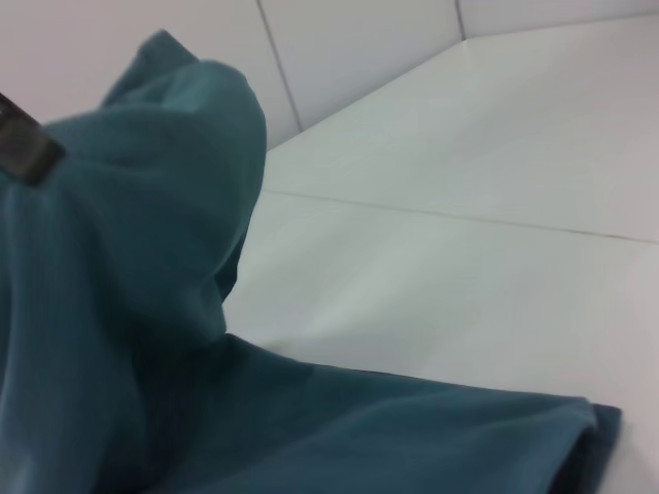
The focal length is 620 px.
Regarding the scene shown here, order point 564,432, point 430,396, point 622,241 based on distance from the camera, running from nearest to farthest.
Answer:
point 564,432, point 430,396, point 622,241

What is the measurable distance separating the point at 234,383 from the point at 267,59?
696 millimetres

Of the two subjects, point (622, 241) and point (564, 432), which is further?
point (622, 241)

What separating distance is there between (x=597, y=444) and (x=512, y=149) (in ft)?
1.363

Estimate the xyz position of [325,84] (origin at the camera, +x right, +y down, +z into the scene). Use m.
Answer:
(-0.017, -0.277, 1.050)

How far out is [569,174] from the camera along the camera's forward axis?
0.560 m

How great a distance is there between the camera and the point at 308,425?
360 millimetres

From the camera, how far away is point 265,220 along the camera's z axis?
2.301 feet

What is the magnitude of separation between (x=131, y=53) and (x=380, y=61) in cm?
43.7

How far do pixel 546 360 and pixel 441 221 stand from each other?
220 millimetres

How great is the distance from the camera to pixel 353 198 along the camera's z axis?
67.5 centimetres

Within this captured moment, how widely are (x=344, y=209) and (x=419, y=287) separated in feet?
0.680

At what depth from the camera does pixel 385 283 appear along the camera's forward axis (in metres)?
0.491

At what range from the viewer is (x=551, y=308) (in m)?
0.398

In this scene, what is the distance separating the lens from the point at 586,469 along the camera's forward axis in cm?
28.3

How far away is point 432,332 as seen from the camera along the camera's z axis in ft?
1.354

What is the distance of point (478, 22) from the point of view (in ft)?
3.826

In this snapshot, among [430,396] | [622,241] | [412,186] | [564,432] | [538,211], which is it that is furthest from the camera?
[412,186]

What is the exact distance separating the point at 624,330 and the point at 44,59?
29.88 inches

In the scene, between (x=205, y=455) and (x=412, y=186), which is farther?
(x=412, y=186)

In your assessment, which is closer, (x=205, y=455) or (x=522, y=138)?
(x=205, y=455)

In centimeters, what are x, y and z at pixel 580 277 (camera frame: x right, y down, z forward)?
(16.2, 1.8, 41.8)

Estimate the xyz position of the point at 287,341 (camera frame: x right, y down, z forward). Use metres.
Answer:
(-0.035, 0.067, 0.459)
